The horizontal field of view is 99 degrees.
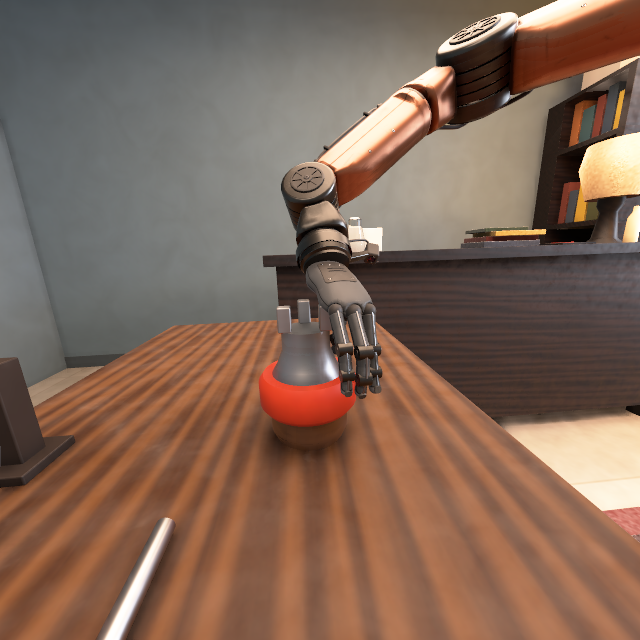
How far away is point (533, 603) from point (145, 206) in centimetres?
317.6

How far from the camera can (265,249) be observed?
8.864 feet

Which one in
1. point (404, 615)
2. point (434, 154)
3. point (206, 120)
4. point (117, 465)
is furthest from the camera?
point (434, 154)

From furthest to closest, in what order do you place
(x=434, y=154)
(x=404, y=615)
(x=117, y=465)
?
(x=434, y=154) → (x=117, y=465) → (x=404, y=615)

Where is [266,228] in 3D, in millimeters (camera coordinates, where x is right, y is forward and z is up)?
(-521, 2657, 891)

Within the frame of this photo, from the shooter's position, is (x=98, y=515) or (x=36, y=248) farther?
(x=36, y=248)

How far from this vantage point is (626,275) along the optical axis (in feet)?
4.600

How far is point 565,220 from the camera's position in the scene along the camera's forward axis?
2.580 m

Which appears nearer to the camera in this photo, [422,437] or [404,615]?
[404,615]

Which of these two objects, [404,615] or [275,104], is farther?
[275,104]

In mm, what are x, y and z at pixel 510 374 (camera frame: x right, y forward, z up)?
(1032, 1479, -295)

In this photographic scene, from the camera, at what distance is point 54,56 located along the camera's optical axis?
221.4 centimetres

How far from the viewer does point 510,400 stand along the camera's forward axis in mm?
1518

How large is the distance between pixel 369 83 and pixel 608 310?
8.348 feet

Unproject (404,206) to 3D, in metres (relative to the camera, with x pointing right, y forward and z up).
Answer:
(0.842, 2.721, 1.132)

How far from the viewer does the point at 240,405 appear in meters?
0.430

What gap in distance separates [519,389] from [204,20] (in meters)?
3.585

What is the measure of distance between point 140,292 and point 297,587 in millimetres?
3091

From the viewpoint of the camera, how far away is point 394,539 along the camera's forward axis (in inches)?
8.74

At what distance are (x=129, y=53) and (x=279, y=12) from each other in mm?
1287

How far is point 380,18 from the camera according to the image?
234.4 cm

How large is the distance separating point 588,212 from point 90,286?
15.112 ft

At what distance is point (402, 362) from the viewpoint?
0.574m
